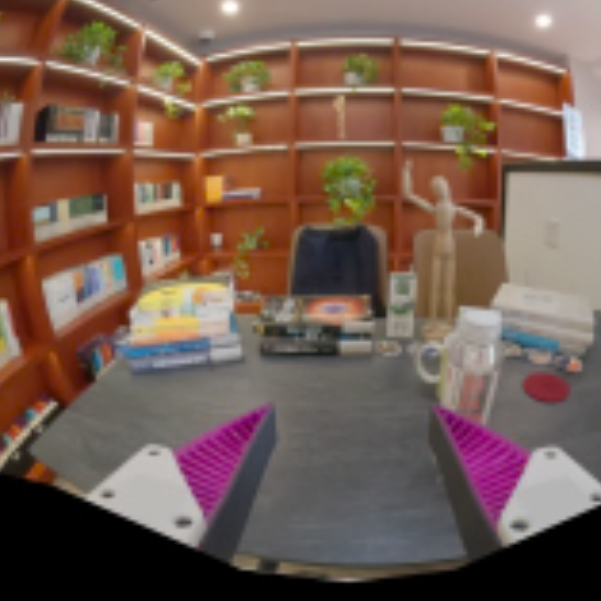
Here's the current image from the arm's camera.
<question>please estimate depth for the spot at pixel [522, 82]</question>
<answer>1.885 m</answer>
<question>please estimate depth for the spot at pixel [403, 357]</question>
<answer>0.591 m</answer>
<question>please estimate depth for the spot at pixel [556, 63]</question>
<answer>1.610 m</answer>
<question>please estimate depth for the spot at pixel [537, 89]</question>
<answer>1.868 m</answer>
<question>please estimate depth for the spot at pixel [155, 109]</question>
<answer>2.134 m</answer>
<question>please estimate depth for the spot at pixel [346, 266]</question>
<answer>1.230 m</answer>
